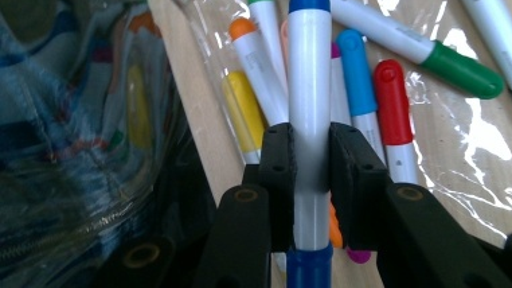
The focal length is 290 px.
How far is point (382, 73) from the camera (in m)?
0.162
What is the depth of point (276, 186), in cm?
7.6
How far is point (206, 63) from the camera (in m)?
0.181
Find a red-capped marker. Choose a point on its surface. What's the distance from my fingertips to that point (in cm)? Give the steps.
Where the fingertips would meet: pixel (307, 143), depth ≈ 11.2 cm
Red-capped marker: pixel (394, 123), depth ≈ 16.1 cm
Ahead = object depth - fingertip depth = 16.1 - 11.2 = 4.9 cm
Right of the fingertips ≈ 5.2 cm
Down from the fingertips ≈ -0.8 cm
Distance = sqrt(ahead^2 + right^2 + down^2) = sqrt(4.9^2 + 5.2^2 + (-0.8)^2) = 7.2 cm
